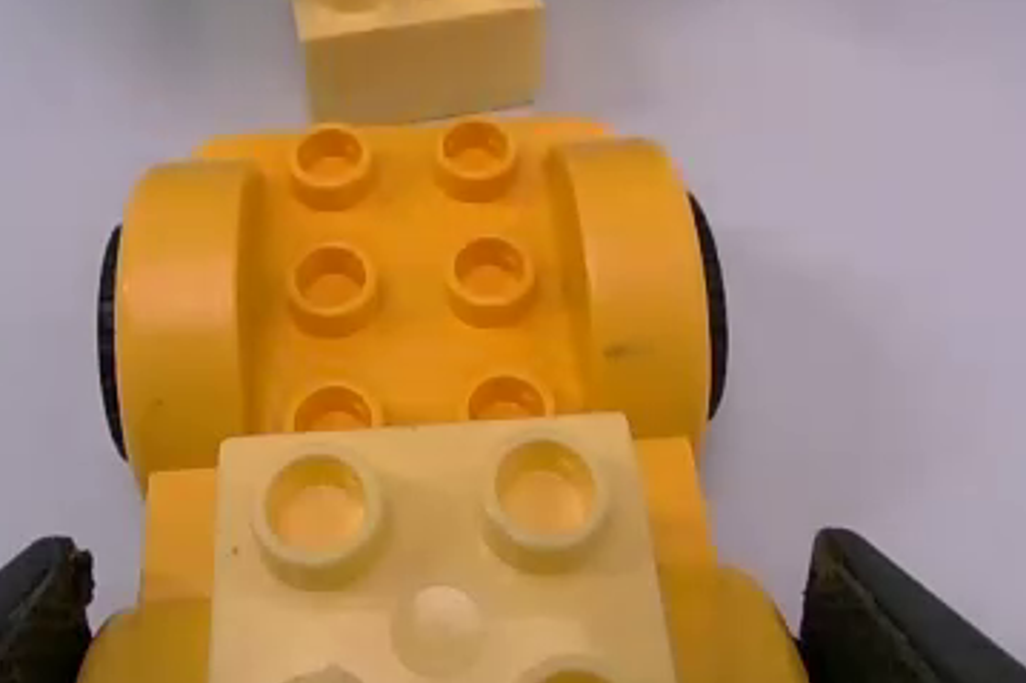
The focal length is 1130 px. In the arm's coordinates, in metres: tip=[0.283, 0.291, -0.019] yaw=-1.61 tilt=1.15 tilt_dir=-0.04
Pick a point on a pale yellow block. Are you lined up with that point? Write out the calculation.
Pale yellow block: pixel (435, 627)
Going straight down, the gripper lands at: (454, 603)
Gap right in the image: about -0.001 m
Gap up in the image: about -0.007 m
Image right, in the arm's axes = (cos(yaw), sin(yaw)) = (cos(-1.61), sin(-1.61)) = (-0.039, -0.999)
Image up, in the arm's axes = (-sin(yaw), cos(yaw)) = (0.999, -0.039)
Move = gap right * image right + gap up * image up = -0.001 * (-0.039, -0.999) + (-0.007) * (0.999, -0.039) = (-0.007, 0.001) m
Goal = tip + move = (0.283, 0.291) + (-0.007, 0.001) = (0.276, 0.292) m
Length of the move = sqrt((-0.007)^2 + 0.001^2) = 0.007 m
Lined up (within 0.02 m)? 0.007 < 0.02, so yes
